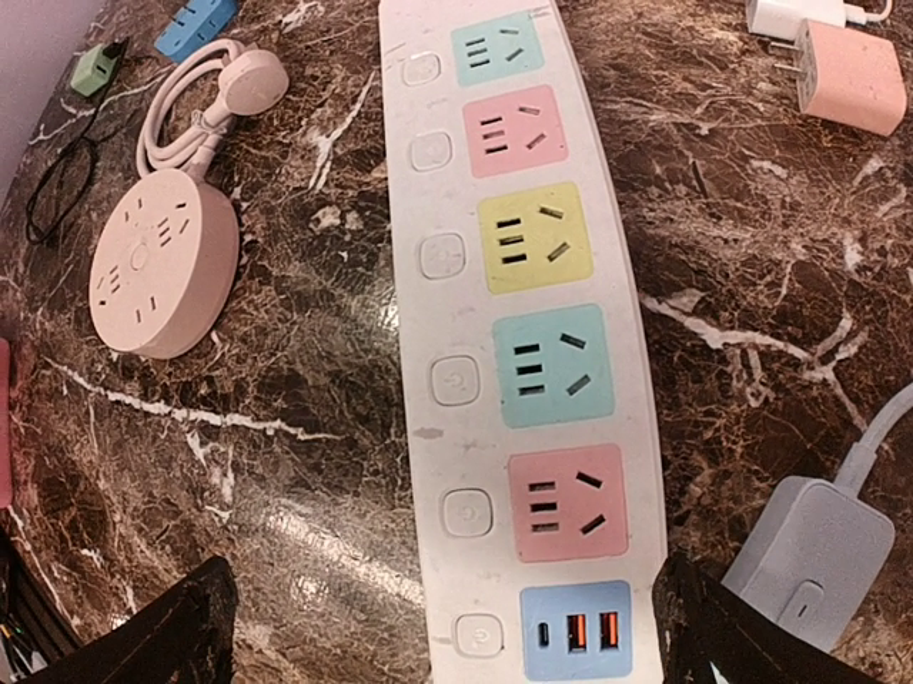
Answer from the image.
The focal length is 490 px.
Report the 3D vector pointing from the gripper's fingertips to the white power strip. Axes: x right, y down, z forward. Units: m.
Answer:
[0.026, -0.031, 0.049]
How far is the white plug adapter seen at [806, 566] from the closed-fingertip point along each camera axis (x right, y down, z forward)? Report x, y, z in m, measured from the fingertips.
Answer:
[0.110, 0.016, 0.016]
